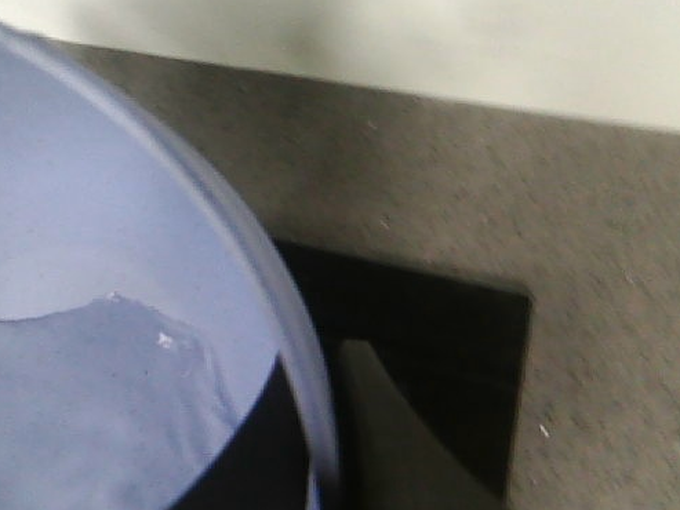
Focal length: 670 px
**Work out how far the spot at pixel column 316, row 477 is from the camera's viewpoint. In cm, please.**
9.2

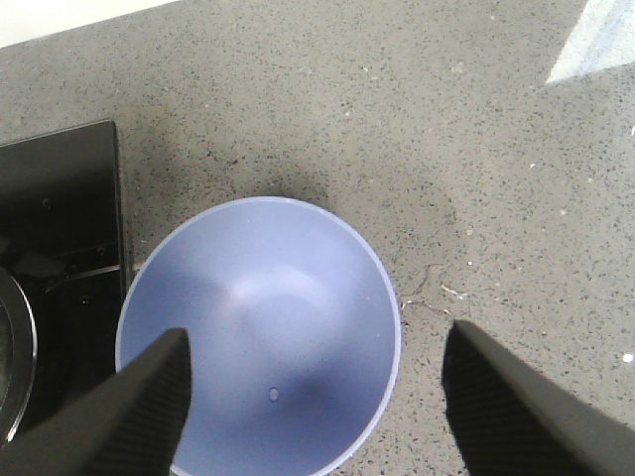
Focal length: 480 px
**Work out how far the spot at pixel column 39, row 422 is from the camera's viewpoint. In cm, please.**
31.6

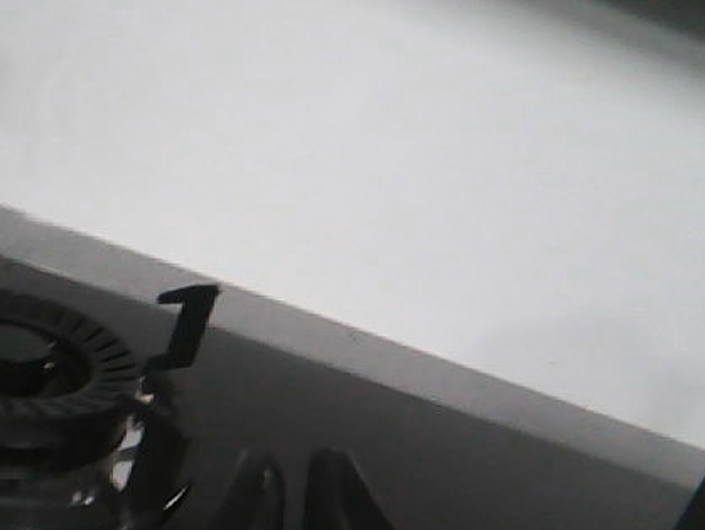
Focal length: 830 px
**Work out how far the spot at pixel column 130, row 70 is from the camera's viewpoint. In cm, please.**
56.9

